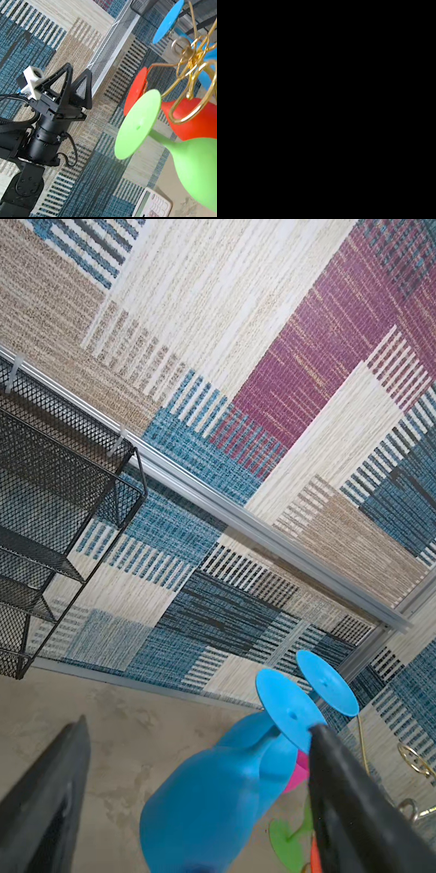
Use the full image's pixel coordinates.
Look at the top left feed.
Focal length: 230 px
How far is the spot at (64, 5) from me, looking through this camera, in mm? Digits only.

858

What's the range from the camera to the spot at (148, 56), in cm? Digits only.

91.5

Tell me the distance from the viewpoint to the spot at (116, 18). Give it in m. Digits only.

0.893

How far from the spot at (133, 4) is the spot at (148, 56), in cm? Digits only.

19.8

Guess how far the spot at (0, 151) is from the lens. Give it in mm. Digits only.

507

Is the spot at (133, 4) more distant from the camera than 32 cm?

yep

